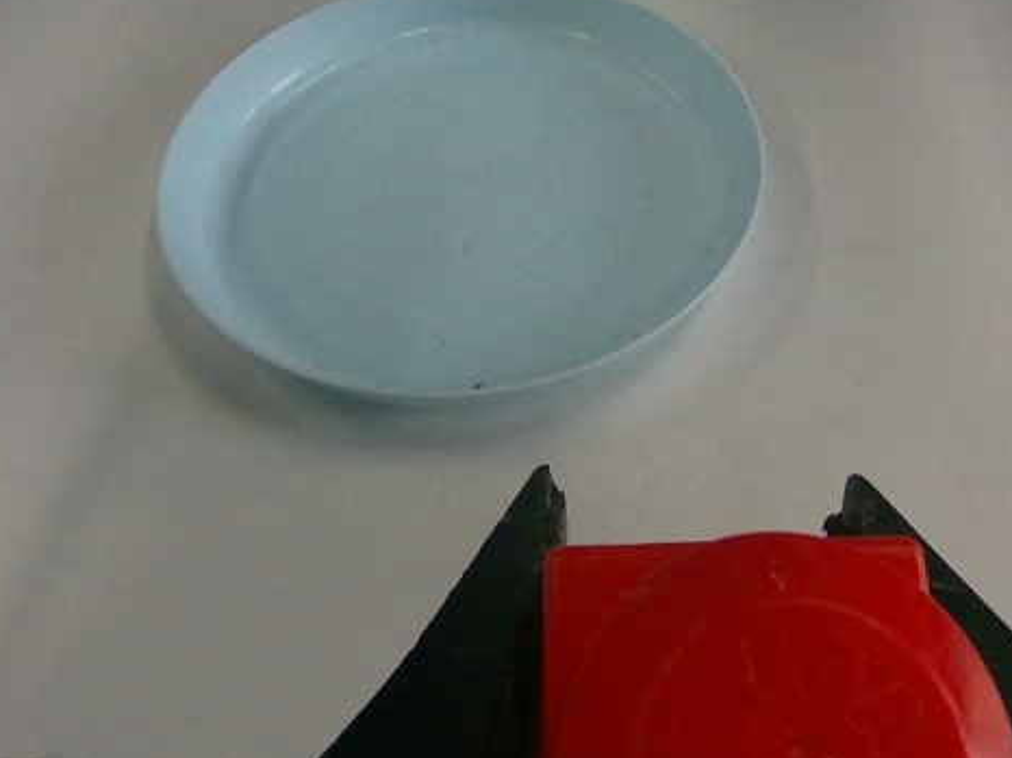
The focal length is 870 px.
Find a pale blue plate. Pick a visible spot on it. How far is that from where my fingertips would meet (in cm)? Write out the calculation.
Where the fingertips would meet: pixel (694, 496), depth ≈ 10.1 cm
Pale blue plate: pixel (454, 185), depth ≈ 28.4 cm
Forward = object depth - fingertip depth = 28.4 - 10.1 = 18.3 cm
Right of the fingertips ≈ -6.2 cm
Down from the fingertips ≈ -6.1 cm
Straight-line distance = sqrt(forward^2 + right^2 + down^2) = sqrt(18.3^2 + (-6.2)^2 + (-6.1)^2) = 20.3 cm
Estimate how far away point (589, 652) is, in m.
0.067
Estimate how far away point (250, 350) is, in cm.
22.3
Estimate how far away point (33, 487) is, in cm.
22.0
